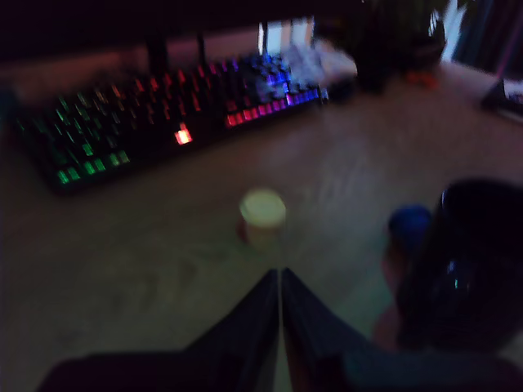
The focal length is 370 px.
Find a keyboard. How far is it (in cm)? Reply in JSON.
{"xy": [96, 134], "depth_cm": 37.5}
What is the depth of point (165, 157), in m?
0.396
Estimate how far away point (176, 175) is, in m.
0.386
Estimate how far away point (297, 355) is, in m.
0.090
